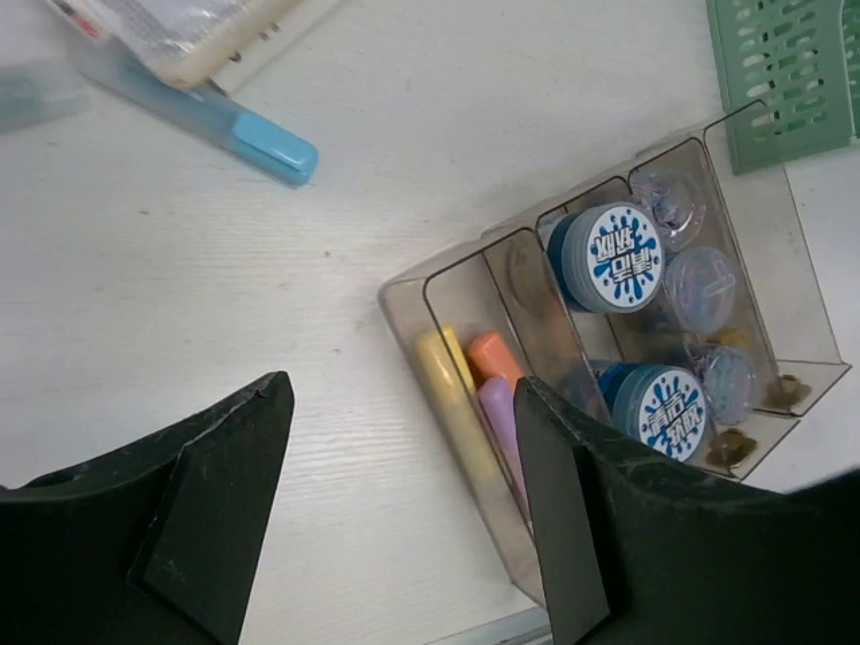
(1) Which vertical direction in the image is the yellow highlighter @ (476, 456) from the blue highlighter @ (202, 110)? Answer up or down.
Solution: down
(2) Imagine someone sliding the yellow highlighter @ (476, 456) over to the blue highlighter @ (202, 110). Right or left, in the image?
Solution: left
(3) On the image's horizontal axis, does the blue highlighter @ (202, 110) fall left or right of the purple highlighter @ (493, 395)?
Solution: left
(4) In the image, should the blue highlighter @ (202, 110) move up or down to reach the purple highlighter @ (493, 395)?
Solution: down
